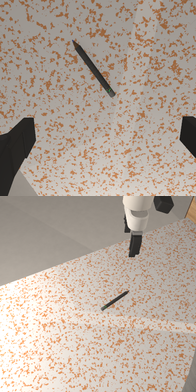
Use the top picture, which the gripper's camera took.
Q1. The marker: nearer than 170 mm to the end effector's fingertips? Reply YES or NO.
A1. NO.

